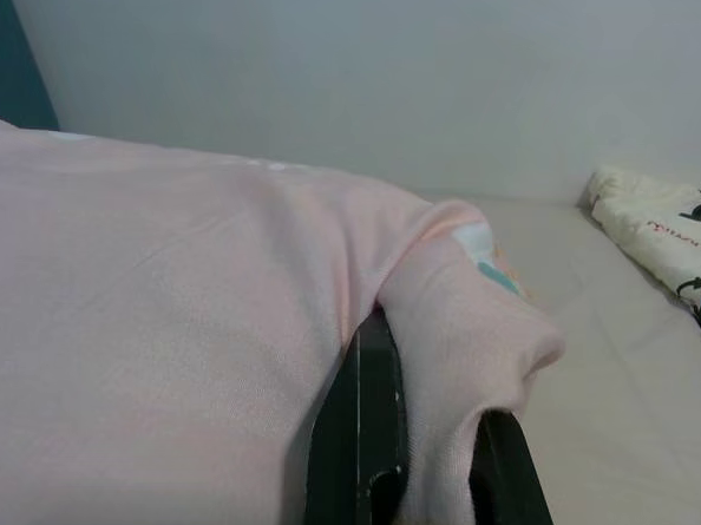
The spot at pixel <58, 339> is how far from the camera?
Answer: Roughly 8.4 cm
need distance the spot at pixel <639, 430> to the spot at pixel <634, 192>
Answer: Roughly 56.7 cm
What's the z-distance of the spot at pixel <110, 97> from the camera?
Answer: Roughly 91.9 cm
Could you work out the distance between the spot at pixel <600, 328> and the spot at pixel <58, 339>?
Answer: Roughly 72.1 cm
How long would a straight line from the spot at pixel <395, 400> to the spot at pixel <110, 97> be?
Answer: Roughly 102.5 cm
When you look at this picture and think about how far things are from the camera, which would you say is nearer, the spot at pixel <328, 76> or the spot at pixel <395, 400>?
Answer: The spot at pixel <395, 400>
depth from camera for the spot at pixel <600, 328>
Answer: Roughly 67.4 cm
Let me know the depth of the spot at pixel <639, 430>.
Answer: Roughly 53.0 cm
